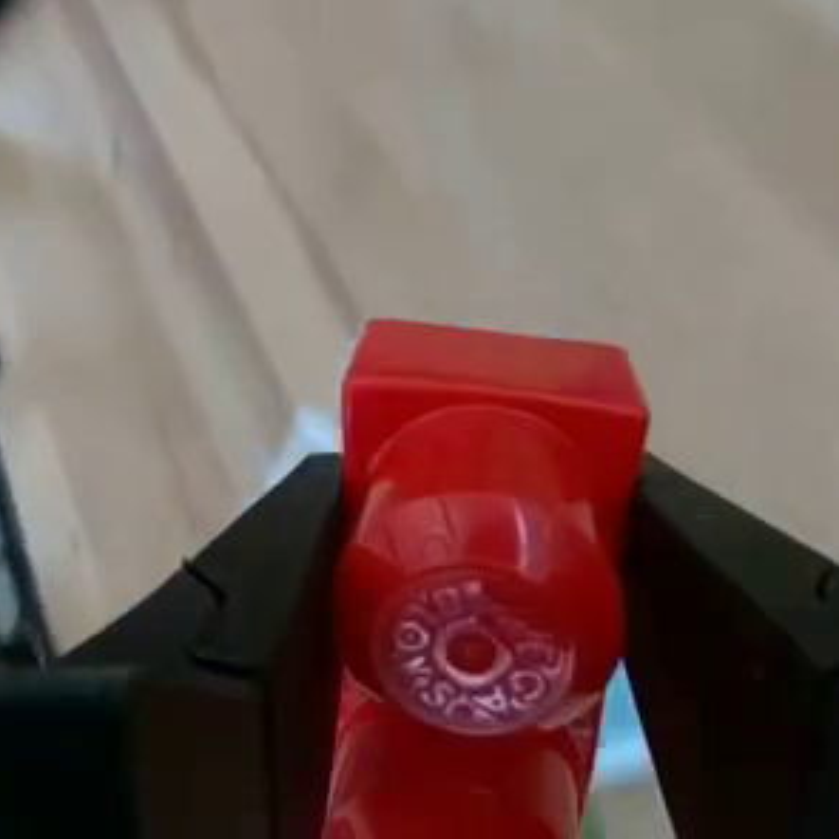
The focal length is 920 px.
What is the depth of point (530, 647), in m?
0.08
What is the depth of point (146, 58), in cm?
50.6
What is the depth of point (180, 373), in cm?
43.0
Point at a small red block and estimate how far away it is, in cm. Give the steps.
Position in the image: (482, 538)
Endpoints: (337, 578), (621, 592)
Span in pixels = sqrt((621 - 337)^2 + (592 - 578)^2) = 284 px
Actual span: about 2.5 cm
Distance from the camera = focal length * actual span / span in pixels = 920 * 2.5 / 284 = 8.1 cm
